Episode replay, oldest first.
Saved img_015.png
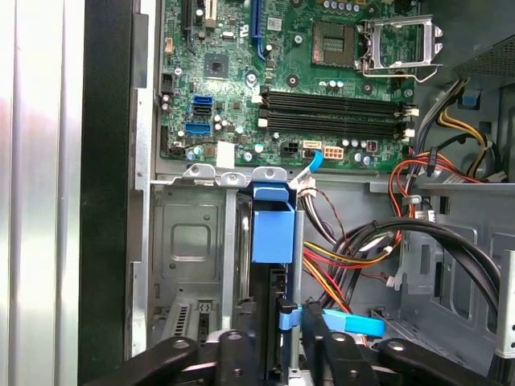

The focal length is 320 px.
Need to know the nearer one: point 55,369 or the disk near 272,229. the disk near 272,229
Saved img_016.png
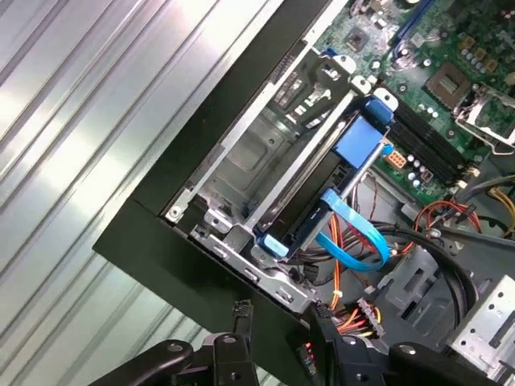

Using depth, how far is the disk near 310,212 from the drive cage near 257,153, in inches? approximately 6.3 inches
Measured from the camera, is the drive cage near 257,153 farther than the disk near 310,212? yep
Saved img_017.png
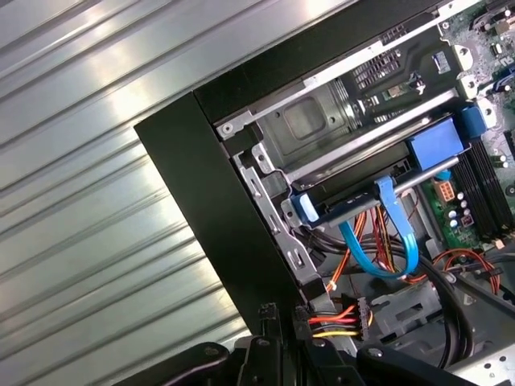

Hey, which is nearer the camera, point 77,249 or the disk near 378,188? the disk near 378,188
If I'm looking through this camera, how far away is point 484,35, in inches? approximately 12.1 inches
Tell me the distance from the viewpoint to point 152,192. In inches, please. approximately 13.4 inches
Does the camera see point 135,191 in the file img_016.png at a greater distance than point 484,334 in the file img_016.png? nope
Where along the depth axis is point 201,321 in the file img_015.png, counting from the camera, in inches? approximately 10.3 inches
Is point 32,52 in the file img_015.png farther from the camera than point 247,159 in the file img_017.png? yep
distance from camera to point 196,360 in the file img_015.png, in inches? approximately 4.1 inches
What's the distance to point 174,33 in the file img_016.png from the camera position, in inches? approximately 13.1 inches
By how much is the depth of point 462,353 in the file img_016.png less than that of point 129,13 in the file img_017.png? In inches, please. 4.2 inches
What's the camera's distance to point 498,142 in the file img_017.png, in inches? approximately 12.7 inches
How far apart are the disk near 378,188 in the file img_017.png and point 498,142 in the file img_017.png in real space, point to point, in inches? approximately 9.4 inches
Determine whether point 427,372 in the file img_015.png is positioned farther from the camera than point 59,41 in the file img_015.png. nope
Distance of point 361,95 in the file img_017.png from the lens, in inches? approximately 12.3 inches
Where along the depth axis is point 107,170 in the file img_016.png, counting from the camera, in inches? approximately 13.2 inches
